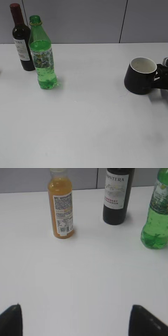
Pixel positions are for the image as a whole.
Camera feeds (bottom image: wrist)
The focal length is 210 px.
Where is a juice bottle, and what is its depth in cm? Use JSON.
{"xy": [61, 206], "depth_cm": 46.6}
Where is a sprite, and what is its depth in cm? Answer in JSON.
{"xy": [164, 211], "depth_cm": 41.3}
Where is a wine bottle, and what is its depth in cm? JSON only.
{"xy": [118, 196], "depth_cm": 49.7}
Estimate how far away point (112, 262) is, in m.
0.479
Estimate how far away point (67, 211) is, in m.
0.480
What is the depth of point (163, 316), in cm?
38.5
